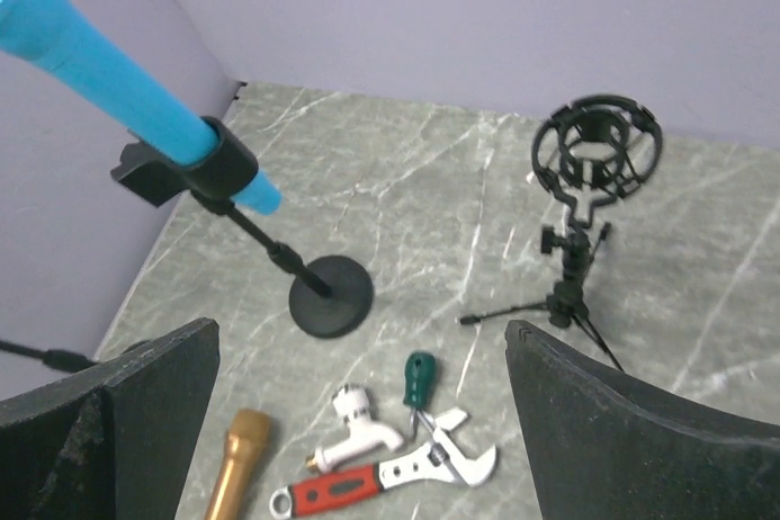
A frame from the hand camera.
Suppose the wrist-camera picture is spun 180 degrees. Of the green screwdriver near [420, 365] or the blue handle near [36, 28], which ends up closer to the image's top?
The green screwdriver
If the green screwdriver near [420, 365] is going to bump into the blue handle near [36, 28] by moving sideways, it has to move which way in the picture, left or right?
Left
Suppose this picture is shown in a mirrored, selfie-style preview. Does the white tap near [370, 432] appear on the left or right side of the blue handle near [36, 28]?
Left
Ranking the objects by how close they appear to the image's bottom edge, closest first, does the white tap near [370, 432] rank above the blue handle near [36, 28]?
Yes
Which statement about distance from the camera is false: the green screwdriver near [420, 365] is nearer or the blue handle near [36, 28] is nearer?
The green screwdriver is nearer
